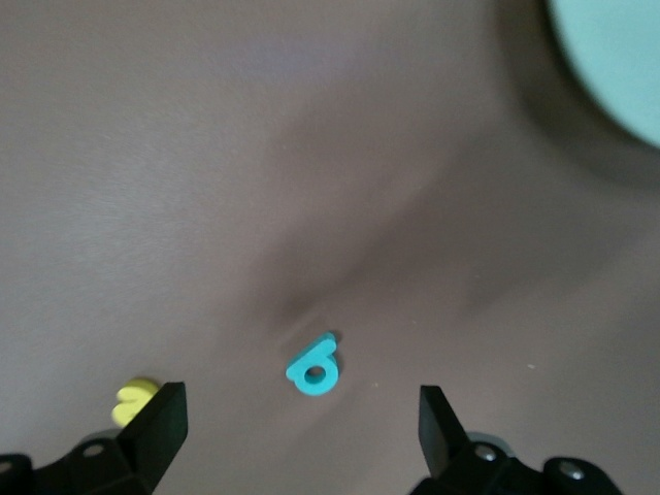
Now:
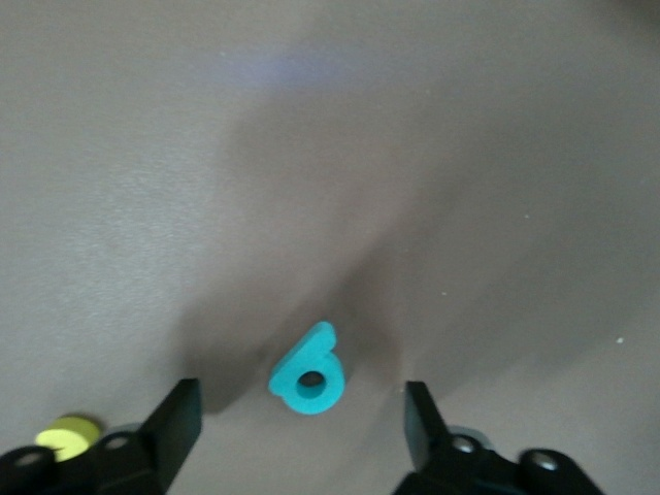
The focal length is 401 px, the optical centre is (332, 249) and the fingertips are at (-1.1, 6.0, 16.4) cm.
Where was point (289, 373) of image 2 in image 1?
[301, 366]
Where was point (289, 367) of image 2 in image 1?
[301, 362]
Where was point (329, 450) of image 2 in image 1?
[322, 421]
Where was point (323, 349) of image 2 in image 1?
[326, 351]
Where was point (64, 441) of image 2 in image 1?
[137, 397]
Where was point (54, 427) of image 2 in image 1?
[129, 386]
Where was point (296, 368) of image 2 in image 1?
[306, 363]
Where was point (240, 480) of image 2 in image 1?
[255, 437]
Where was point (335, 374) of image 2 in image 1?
[333, 369]
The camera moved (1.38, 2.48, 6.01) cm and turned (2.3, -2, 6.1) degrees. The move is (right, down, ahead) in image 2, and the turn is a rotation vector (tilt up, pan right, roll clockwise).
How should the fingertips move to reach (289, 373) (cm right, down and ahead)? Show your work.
Match in image 1: (301, 366)
Lens distortion: small
Without the rotation = (301, 366) rotated by (-2.3, 2, -6.1) degrees = (328, 385)
Shift in x = 328 − 289 = 39 px
Pixels from centre = 328 − 332 = -4 px
Depth = (focal length × move right − pixels from centre × move ahead) ÷ shift = (401 × 1.38 − (-4) × 6.01) ÷ 39 = (553.38 − (-24.04)) ÷ 39 = 577.42 ÷ 39 = 14.8 cm
Right of the camera = (x − centre x) × depth ÷ focal length = (289 − 332) × 14.8 ÷ 401 = -1.6 cm
Down from the camera = (y − centre y) × depth ÷ focal length = (373 − 249) × 14.8 ÷ 401 = 4.6 cm
Offset = (right, down, depth) − fingertips = (-1.6, 4.6, 14.8) − (-1.1, 6.0, 16.4) = (-0.5, -1.4, -1.6) cm
Would closing now pinch that exact spot? maybe
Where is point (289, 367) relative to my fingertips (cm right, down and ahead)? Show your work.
Match in image 1: (301, 362)
Lens distortion: small
Without the rotation = (301, 362) rotated by (-2.3, 2, -6.1) degrees = (328, 381)
Shift in x = 328 − 289 = 39 px
Pixels from centre = 328 − 332 = -4 px
Depth = (focal length × move right − pixels from centre × move ahead) ÷ shift = (401 × 1.38 − (-4) × 6.01) ÷ 39 = (553.38 − (-24.04)) ÷ 39 = 577.42 ÷ 39 = 14.8 cm
Right of the camera = (x − centre x) × depth ÷ focal length = (289 − 332) × 14.8 ÷ 401 = -1.6 cm
Down from the camera = (y − centre y) × depth ÷ focal length = (367 − 249) × 14.8 ÷ 401 = 4.4 cm
Offset = (right, down, depth) − fingertips = (-1.6, 4.4, 14.8) − (-1.1, 6.0, 16.4) = (-0.5, -1.6, -1.6) cm
Would closing now pinch that exact spot? maybe
